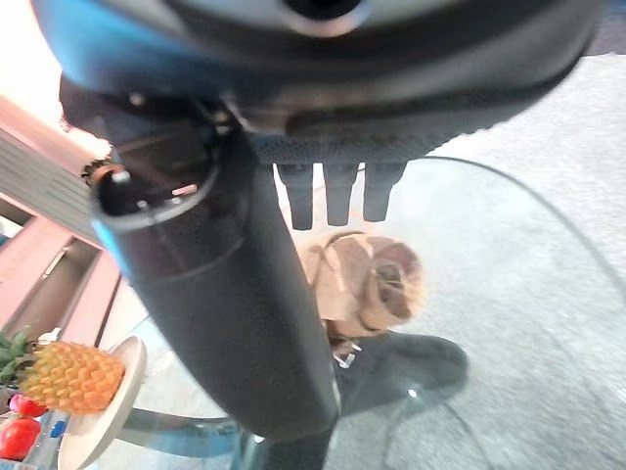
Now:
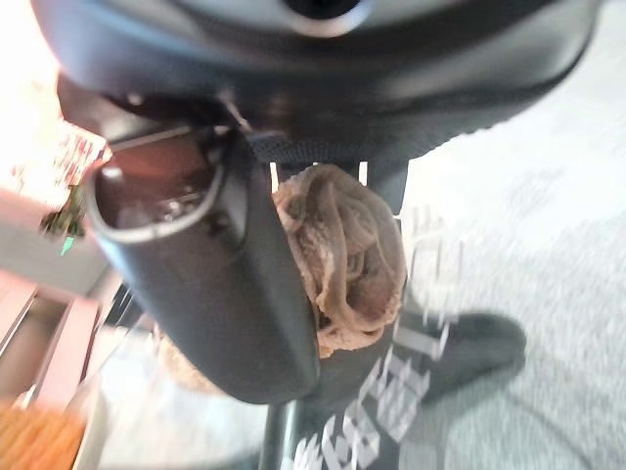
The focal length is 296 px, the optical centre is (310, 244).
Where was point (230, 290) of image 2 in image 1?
on the gripper
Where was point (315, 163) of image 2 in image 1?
moved
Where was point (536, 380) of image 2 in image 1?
[472, 399]
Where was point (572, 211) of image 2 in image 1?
[539, 268]
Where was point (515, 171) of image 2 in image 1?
[504, 221]
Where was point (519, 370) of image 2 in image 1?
[461, 389]
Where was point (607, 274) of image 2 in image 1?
[549, 327]
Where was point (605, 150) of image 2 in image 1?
[582, 219]
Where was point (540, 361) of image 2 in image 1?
[479, 385]
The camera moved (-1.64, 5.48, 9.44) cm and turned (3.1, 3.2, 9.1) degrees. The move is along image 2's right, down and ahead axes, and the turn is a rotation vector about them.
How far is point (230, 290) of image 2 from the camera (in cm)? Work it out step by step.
Same point in image 1: it moves with the camera, so can't triangulate
Depth by eye ≈ 6.5 cm
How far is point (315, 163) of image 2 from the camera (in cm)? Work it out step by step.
Same point in image 1: it moved, so can't triangulate
Depth by eye ≈ 8.8 cm
